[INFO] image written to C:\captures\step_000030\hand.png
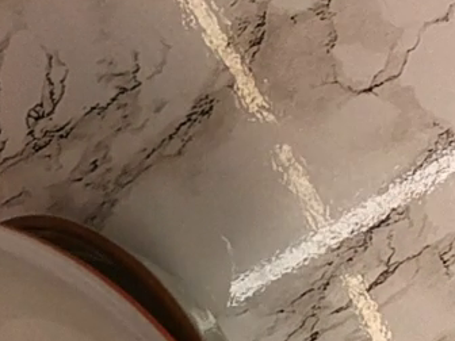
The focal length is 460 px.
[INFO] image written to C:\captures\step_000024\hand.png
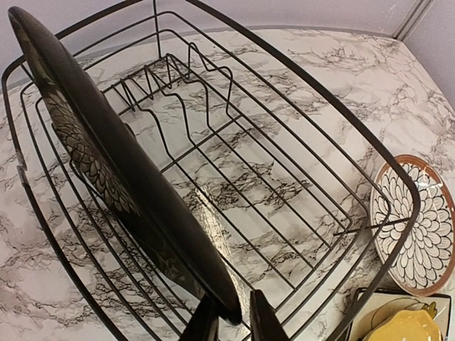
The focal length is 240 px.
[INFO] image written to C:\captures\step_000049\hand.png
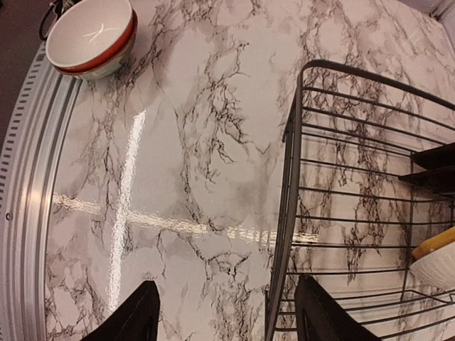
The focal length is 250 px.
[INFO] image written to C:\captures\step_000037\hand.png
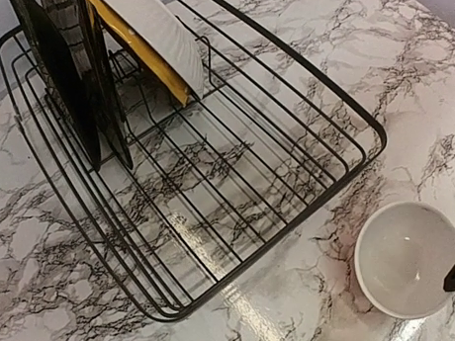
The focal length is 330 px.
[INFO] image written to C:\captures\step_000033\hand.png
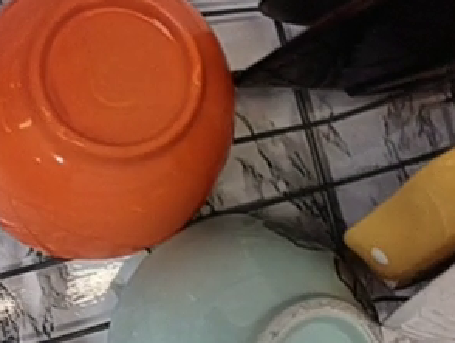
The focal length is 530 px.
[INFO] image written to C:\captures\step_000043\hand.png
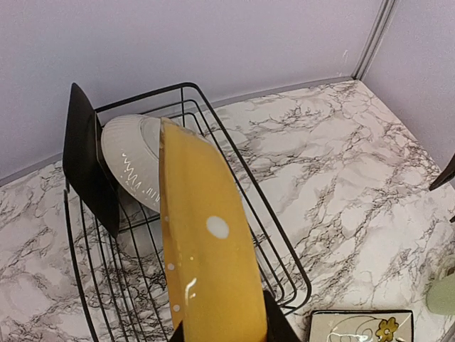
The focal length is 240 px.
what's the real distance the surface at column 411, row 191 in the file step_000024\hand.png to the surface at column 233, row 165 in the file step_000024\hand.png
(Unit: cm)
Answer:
20.1 centimetres
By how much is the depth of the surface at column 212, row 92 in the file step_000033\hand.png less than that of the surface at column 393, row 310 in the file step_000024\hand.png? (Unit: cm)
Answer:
4.4 centimetres
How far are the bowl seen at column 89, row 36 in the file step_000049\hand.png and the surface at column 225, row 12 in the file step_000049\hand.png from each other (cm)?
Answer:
20.1 centimetres
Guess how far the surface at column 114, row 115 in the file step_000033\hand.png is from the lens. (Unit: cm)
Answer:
16.3 centimetres
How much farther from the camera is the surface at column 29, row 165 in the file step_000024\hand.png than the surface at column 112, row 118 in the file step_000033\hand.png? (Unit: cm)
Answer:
8.9 centimetres
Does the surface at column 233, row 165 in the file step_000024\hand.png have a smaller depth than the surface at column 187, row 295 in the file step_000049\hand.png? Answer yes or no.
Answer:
no
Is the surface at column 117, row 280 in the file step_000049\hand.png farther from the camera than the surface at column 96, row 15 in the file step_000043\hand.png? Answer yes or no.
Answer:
no
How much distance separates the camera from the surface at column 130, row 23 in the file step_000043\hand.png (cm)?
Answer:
33.8 centimetres
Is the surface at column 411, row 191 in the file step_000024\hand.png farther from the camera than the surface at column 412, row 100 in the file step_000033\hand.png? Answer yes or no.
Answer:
no
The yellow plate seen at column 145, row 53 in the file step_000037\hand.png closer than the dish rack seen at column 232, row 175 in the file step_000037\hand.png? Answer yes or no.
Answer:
yes
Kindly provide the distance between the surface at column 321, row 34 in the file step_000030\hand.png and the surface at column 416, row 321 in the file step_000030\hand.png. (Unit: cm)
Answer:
12.4 centimetres
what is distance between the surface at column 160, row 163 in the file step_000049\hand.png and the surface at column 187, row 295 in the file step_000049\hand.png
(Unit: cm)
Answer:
15.2 centimetres
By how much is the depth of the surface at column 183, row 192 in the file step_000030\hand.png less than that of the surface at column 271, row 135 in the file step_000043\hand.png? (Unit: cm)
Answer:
35.0 centimetres
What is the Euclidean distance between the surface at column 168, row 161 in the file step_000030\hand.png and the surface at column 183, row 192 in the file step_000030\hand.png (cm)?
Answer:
1.3 centimetres
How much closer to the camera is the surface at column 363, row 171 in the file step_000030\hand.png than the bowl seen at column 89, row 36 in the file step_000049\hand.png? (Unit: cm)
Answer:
9.0 centimetres
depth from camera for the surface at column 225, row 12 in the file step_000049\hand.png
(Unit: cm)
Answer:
32.0 centimetres
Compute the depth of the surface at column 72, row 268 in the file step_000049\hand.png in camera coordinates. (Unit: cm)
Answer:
24.6 centimetres
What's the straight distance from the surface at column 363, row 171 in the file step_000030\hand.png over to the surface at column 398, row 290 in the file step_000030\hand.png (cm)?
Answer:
5.3 centimetres
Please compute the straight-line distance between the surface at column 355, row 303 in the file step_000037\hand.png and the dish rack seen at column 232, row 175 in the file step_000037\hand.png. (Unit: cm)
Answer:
19.6 centimetres
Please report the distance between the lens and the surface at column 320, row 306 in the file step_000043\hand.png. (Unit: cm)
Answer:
32.8 centimetres
